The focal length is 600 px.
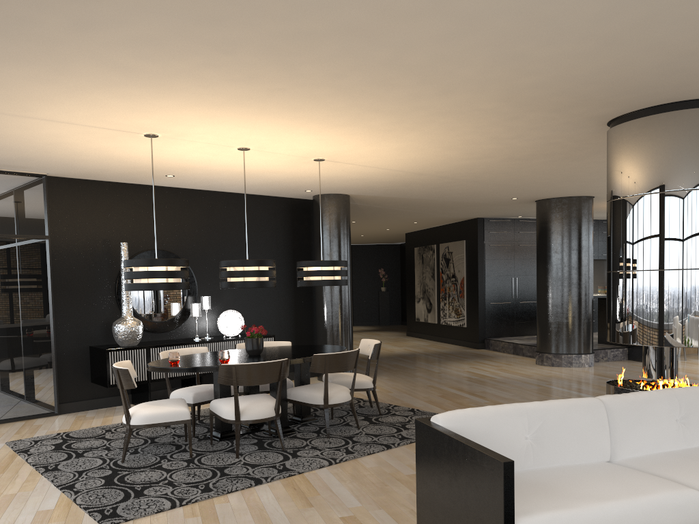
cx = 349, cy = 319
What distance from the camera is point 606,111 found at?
4719 mm

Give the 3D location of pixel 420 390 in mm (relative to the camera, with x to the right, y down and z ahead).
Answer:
(944, 939, 7976)

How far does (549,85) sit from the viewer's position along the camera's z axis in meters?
4.05

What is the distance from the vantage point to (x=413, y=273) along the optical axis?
51.1 ft

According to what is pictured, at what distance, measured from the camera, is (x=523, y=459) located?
118 inches

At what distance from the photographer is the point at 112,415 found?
6876 mm

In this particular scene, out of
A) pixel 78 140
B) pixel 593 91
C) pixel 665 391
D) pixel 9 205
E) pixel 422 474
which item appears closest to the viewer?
pixel 422 474

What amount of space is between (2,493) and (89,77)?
292 cm

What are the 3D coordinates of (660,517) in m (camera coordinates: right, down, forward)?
(1.29, 0.82, 2.50)

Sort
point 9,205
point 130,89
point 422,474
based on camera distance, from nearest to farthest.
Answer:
point 422,474, point 130,89, point 9,205

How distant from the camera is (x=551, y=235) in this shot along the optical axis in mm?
9741

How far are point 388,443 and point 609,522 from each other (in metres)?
3.02

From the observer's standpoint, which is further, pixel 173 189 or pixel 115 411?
pixel 173 189

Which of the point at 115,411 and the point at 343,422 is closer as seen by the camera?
the point at 343,422

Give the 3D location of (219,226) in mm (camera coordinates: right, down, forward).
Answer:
(-1776, -1278, 8230)

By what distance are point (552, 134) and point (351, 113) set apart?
200cm

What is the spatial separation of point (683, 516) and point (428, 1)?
100 inches

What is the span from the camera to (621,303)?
492 cm

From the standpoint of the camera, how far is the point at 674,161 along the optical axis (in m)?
4.52

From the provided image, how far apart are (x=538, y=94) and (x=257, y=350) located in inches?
129

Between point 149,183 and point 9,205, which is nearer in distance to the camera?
point 9,205

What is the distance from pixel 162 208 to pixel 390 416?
13.0ft

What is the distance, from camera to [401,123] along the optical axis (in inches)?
194
